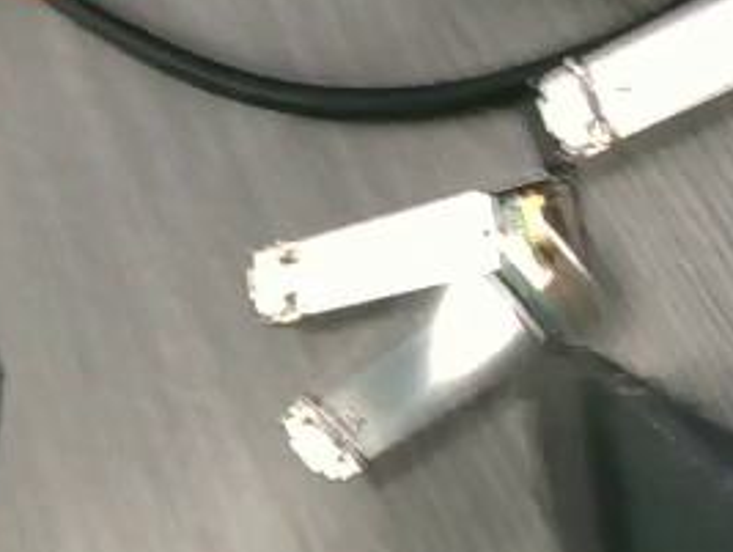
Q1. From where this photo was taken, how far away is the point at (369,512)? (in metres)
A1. 0.182 metres

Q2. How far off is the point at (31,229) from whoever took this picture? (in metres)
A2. 0.237 metres

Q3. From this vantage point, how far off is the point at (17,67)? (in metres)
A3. 0.248 metres

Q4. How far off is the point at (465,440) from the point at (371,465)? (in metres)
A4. 0.018 metres

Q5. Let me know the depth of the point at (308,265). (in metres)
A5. 0.185 metres

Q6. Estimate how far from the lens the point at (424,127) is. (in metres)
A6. 0.187 metres

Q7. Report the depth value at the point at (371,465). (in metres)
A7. 0.183 metres

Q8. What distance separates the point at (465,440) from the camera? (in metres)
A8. 0.175 metres

